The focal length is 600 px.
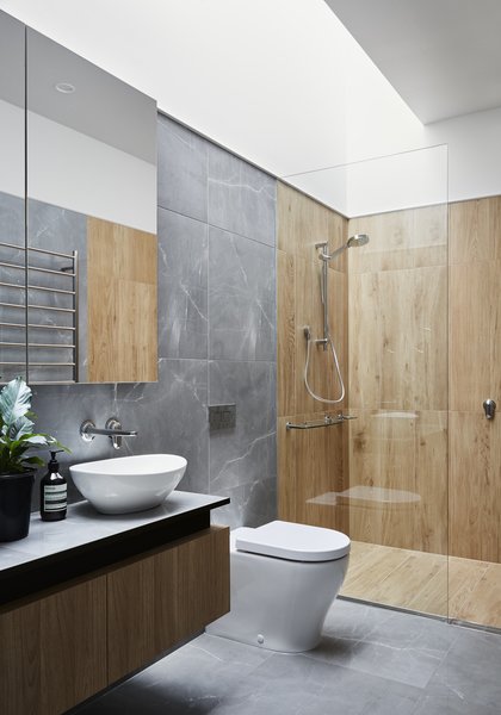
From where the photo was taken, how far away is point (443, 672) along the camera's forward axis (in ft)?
7.79

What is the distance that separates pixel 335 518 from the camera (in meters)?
3.11

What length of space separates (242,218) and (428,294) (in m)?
1.01

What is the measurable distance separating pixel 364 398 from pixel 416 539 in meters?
0.73

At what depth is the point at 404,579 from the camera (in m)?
2.95

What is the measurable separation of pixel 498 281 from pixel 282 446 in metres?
1.68

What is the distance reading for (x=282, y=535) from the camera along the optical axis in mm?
2695

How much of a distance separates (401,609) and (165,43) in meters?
2.83

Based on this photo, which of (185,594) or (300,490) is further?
(300,490)

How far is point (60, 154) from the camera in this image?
6.61 ft

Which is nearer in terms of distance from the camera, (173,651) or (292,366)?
(173,651)

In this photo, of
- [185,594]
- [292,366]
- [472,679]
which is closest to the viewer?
[185,594]

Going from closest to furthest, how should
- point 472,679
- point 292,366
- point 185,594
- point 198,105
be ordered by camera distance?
point 185,594
point 472,679
point 198,105
point 292,366

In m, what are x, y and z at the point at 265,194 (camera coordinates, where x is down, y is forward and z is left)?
(-0.88, 3.24, -0.08)

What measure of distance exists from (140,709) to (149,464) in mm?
861

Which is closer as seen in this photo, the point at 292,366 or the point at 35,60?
the point at 35,60

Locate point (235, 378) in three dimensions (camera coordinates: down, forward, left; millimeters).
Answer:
(104, 2988, 74)

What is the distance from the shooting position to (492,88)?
11.1ft

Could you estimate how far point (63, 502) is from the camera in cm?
187

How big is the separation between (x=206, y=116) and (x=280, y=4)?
1.02 metres

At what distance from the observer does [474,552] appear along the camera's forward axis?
368 cm

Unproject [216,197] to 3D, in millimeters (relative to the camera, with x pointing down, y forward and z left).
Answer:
(-771, 2881, 163)

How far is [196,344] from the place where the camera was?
2.73 m
